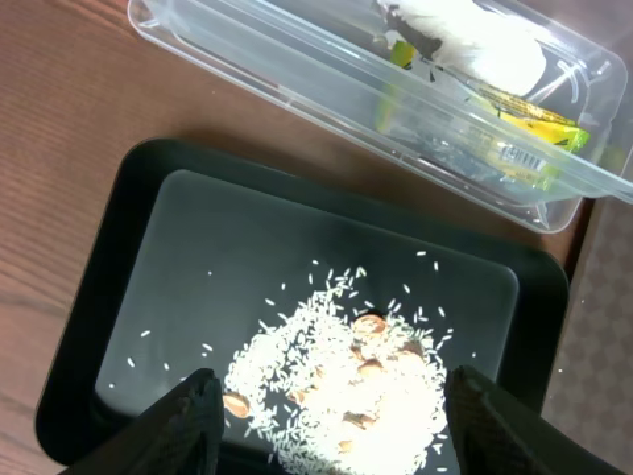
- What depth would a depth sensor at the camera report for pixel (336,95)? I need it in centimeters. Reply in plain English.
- Along the camera's viewing axis, pixel (336,95) is 26.2 centimetres out.
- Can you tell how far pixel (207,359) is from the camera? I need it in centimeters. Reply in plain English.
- In this image, the depth of pixel (207,359) is roughly 27.4 centimetres.
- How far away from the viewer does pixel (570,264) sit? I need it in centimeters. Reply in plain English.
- Pixel (570,264) appears at a camera distance of 28.6 centimetres.
